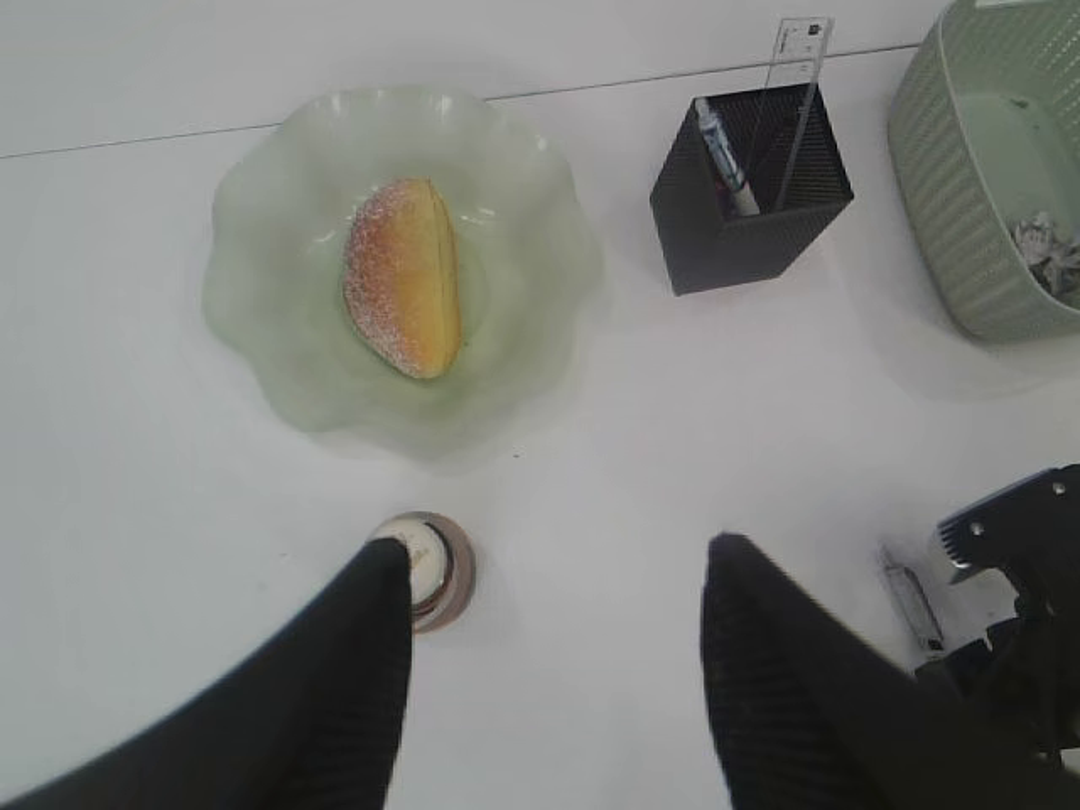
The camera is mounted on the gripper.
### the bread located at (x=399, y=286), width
6 centimetres.

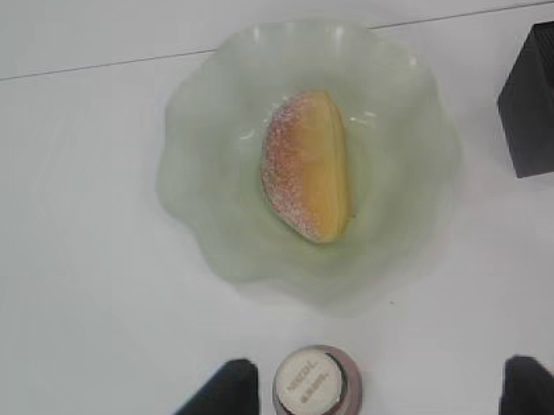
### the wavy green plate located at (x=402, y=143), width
21 centimetres.

